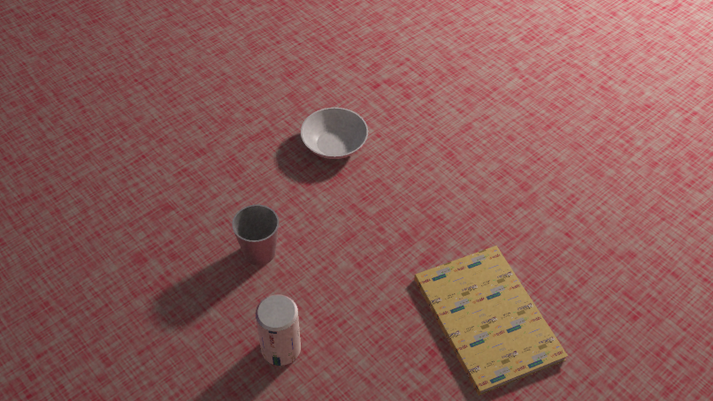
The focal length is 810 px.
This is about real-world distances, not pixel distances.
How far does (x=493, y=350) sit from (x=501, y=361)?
23mm

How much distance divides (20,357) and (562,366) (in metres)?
0.894

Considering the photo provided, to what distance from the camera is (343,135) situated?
1.658m

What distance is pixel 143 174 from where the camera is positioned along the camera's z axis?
5.222ft

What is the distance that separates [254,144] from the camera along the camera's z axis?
1.645 m

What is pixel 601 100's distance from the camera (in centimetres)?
173.6

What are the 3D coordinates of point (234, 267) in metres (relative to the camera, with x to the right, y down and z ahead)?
(-0.218, 0.120, 1.459)

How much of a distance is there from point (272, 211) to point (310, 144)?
24.8 centimetres

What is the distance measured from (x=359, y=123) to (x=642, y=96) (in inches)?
24.36

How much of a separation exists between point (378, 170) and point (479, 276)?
0.312 metres

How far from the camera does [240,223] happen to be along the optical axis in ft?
4.711

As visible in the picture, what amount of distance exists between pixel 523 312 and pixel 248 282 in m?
0.481

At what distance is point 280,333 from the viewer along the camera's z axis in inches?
49.31

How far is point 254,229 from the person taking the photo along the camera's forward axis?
1.470 meters

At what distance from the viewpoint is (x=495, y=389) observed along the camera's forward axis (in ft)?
4.325

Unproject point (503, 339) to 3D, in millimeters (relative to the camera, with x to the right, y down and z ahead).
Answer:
(245, 232, 1356)

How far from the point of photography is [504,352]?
1341 mm

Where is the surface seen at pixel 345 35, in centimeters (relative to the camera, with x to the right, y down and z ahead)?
(-2.5, -37.8, 185.8)
